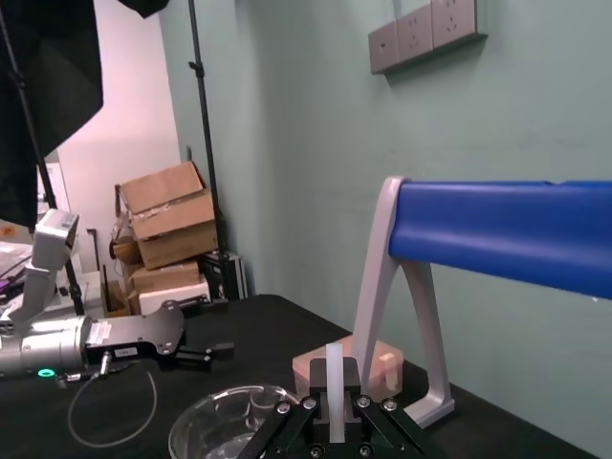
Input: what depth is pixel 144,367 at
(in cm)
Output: Approx. 59.1cm.
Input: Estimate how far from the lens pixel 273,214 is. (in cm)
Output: Approx. 149.2cm.
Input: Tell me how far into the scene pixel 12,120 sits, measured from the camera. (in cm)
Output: Approx. 106.3cm.
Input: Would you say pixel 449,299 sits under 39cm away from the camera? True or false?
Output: False.
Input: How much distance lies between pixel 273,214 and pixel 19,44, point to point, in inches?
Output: Approx. 36.5in.
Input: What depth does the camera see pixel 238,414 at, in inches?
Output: Approx. 12.2in.
